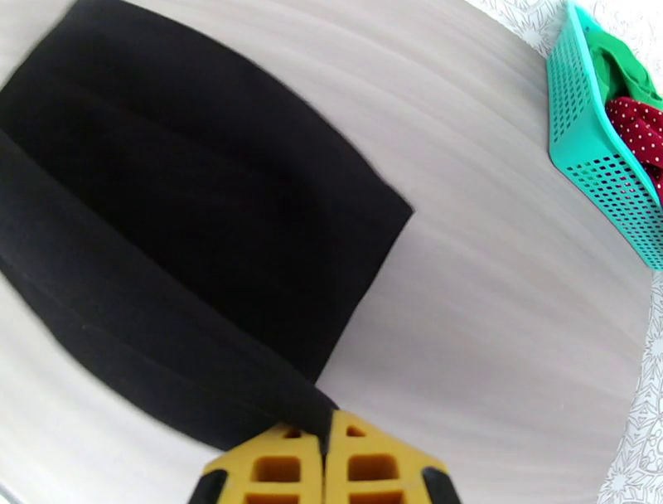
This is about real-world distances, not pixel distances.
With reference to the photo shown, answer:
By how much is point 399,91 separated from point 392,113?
2.6cm

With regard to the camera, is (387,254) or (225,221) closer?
(225,221)

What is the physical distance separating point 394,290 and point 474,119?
0.175 m

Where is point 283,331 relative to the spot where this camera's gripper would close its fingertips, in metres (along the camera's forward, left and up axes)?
(0.115, 0.028, 0.004)

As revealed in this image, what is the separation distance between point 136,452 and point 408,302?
0.689 ft

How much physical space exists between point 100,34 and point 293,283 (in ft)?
0.945

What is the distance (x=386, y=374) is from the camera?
8.52 inches

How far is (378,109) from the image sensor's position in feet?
0.828

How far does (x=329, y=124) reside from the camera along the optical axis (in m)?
0.236

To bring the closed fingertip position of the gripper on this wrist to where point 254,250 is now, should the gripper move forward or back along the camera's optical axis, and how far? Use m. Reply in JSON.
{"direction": "forward", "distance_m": 0.120}

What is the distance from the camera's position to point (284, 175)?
222mm

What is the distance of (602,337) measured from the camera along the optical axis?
27.1 centimetres

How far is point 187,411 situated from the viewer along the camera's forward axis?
0.175m

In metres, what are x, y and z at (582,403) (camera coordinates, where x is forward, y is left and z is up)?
(0.251, -0.258, -0.149)

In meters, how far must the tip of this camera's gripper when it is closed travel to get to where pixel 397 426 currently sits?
0.145

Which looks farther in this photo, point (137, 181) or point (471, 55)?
point (471, 55)

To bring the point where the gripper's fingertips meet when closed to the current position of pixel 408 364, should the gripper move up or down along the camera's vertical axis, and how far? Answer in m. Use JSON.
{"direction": "down", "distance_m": 0.023}

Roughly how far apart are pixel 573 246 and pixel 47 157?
468 mm

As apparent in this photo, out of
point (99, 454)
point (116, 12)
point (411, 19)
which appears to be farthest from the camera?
point (411, 19)

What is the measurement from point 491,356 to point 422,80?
0.236 m

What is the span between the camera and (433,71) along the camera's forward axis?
276 millimetres

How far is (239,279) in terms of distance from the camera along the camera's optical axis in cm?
20.4

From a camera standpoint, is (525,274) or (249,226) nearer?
(249,226)

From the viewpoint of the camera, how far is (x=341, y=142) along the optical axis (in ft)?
0.773

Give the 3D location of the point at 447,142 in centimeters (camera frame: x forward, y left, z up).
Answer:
(26.1, -9.7, 9.2)

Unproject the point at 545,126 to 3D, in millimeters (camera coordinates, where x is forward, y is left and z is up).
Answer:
(302, -238, 141)

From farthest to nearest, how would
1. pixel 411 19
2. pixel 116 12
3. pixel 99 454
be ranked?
1. pixel 411 19
2. pixel 116 12
3. pixel 99 454
